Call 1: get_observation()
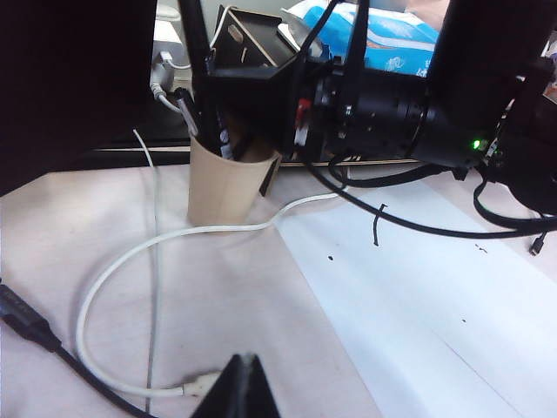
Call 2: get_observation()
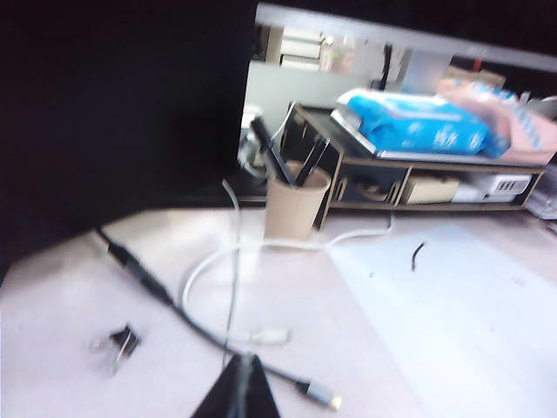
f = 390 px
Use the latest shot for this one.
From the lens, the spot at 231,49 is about 41.4 centimetres away.
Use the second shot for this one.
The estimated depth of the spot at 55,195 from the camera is 32.7 centimetres.
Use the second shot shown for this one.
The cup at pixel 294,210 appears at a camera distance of 44.6 centimetres.
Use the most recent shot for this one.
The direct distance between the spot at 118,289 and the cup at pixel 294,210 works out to 19.7 centimetres.
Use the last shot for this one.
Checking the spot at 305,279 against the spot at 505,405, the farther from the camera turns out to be the spot at 305,279.
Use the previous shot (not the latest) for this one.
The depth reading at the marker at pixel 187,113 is 28.8 centimetres.
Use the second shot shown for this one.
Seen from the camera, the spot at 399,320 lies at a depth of 41.7 centimetres.
